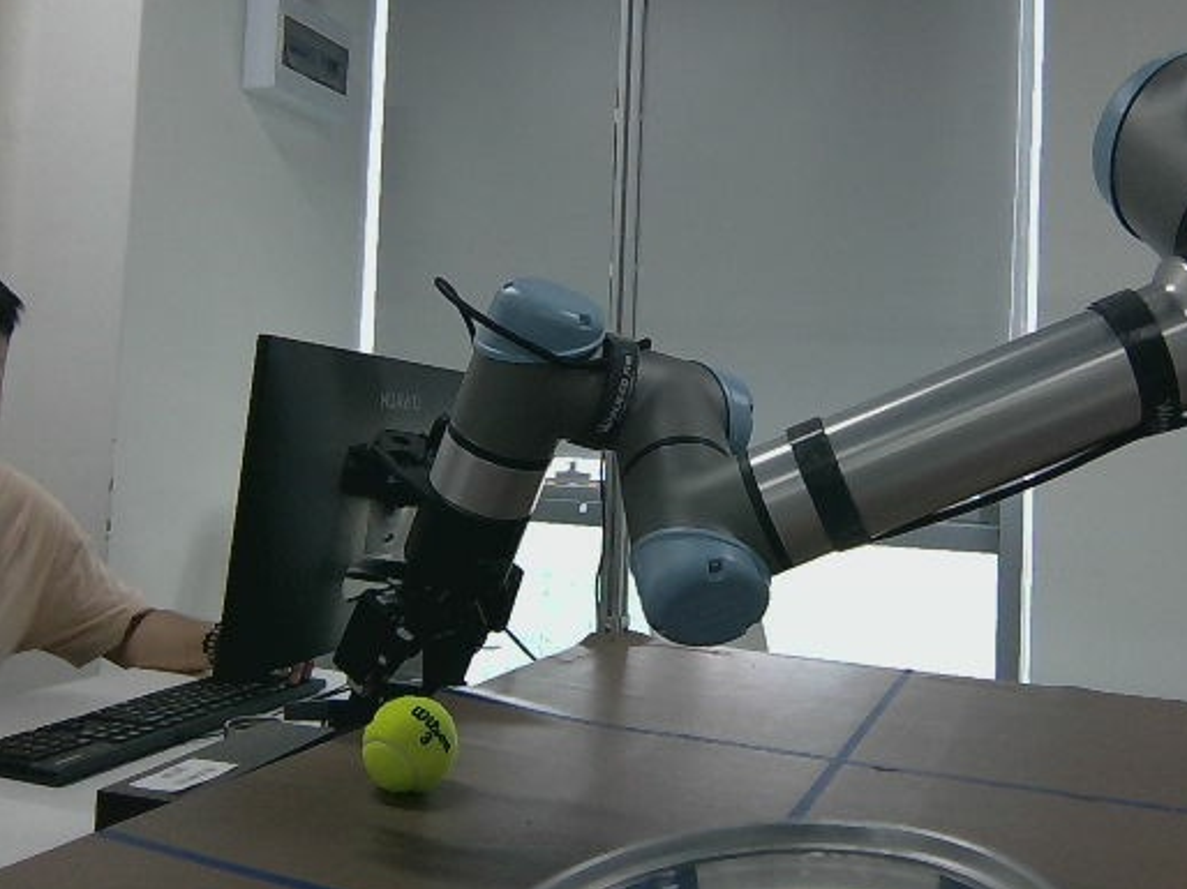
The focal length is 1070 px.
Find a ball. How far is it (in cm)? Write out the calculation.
Location: (412, 742)
Edges: (361, 744), (458, 744)
Apparent size = 458 − 361 = 97 px
Physical size ≈ 6.9 cm
Distance = focal length × physical size / apparent size = 1070 × 6.9 / 97 = 76.1 cm
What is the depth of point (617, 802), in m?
0.786
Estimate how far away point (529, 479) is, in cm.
70.5
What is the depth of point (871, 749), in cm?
94.2
